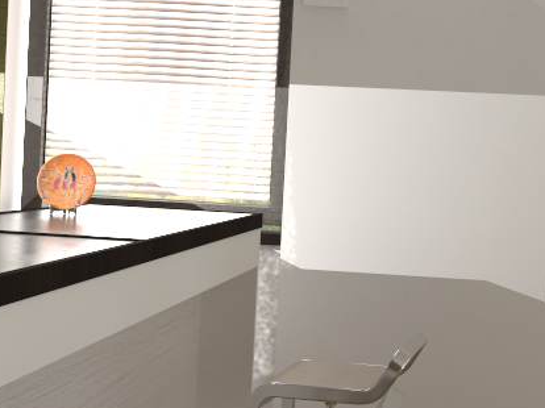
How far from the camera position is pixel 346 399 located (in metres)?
3.13

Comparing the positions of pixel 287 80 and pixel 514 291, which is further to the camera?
pixel 287 80

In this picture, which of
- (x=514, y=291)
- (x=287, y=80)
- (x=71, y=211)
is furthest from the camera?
(x=287, y=80)

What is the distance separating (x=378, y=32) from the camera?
15.6 feet

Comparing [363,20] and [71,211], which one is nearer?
[71,211]

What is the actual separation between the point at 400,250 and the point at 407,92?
2.13 ft

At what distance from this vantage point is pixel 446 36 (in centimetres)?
471

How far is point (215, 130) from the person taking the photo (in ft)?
17.1

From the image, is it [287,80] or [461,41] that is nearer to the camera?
[461,41]

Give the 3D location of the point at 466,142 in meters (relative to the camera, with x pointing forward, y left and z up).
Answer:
(4.71, -0.79, 0.25)

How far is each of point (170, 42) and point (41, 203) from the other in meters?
0.91

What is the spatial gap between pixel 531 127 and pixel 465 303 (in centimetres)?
77

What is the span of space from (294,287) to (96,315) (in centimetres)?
236

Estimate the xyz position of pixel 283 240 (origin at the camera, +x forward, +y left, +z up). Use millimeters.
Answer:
(4856, -49, -150)

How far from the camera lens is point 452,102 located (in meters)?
4.71

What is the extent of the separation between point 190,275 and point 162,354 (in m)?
0.64

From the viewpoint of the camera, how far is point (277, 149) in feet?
16.8

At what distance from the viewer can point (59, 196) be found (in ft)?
12.3

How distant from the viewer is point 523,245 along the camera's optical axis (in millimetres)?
4680

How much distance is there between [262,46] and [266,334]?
1.26m

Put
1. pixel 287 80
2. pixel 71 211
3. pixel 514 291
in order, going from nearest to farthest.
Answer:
pixel 71 211, pixel 514 291, pixel 287 80

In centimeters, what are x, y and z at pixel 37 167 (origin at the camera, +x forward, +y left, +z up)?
(531, 103, 16)

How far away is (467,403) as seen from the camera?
4.75 m
